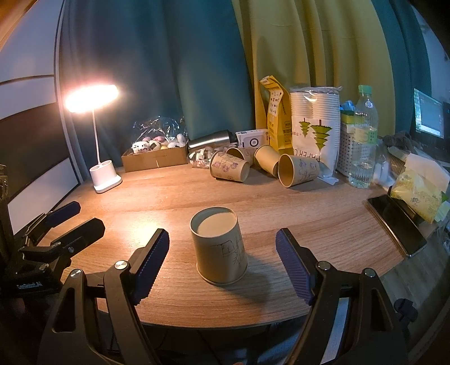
Test: the printed cup at pixel (225, 166) width greater than 13 cm? (Y/N)
N

Please tell me how long the printed cup at pixel (225, 166) is. Give it in cm. Answer in a sentence.
The longest visible dimension of the printed cup at pixel (225, 166) is 9.8 cm.

Between the brown cardboard box at pixel (175, 156) and the tan paper cup at pixel (221, 255), which is at greater depth? Answer in a sentence.
Comparing the tan paper cup at pixel (221, 255) and the brown cardboard box at pixel (175, 156), the more distant object is the brown cardboard box.

How far apart, point to point, are the tan paper cup at pixel (221, 255) and the printed cup at pixel (225, 166) in cm? Answer in a sentence.
As the crow flies, the tan paper cup at pixel (221, 255) to the printed cup at pixel (225, 166) is 27.0 cm.

